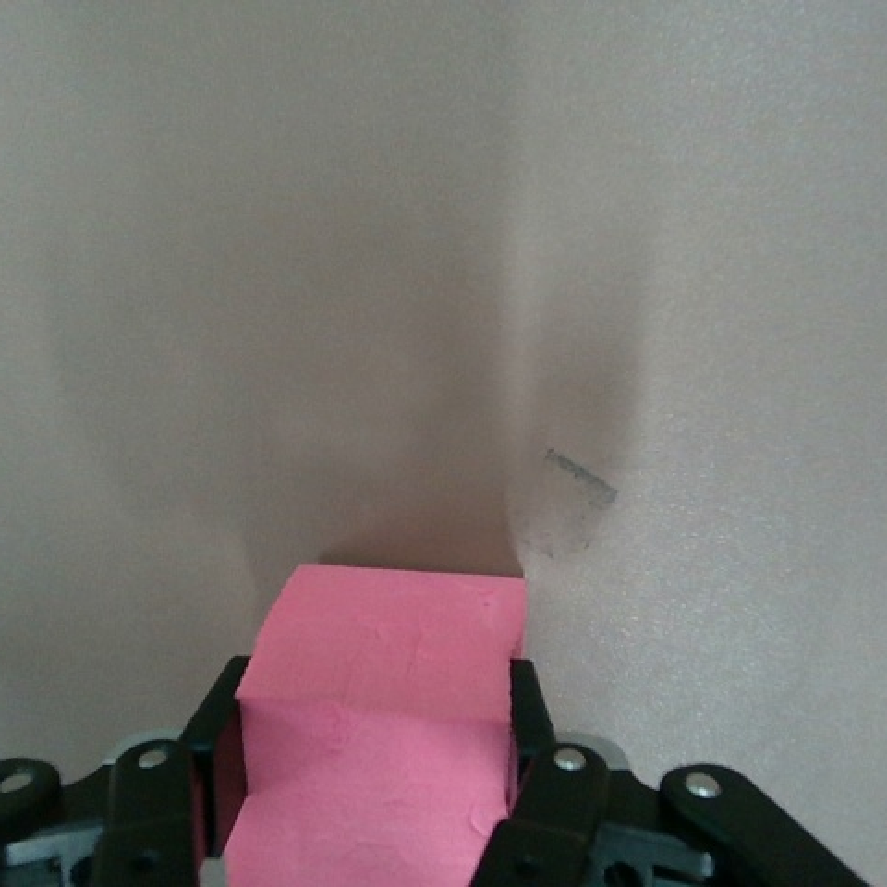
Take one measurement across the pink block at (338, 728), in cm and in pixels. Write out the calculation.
Real size ≈ 4.9 cm
Edges: (242, 722), (509, 741)
Size in pixels = √((509 − 242)² + (741 − 722)²) = 268 px
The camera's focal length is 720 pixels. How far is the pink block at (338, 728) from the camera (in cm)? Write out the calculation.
Distance = focal length × real size / size in pixels = 720 × 4.9 / 268 = 13.2 cm
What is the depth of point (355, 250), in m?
0.17
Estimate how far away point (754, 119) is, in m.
0.15
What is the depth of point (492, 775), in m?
0.13
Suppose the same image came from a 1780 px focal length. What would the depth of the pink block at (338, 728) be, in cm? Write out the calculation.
Distance = focal length × real size / size in pixels = 1780 × 4.9 / 268 = 32.5 cm
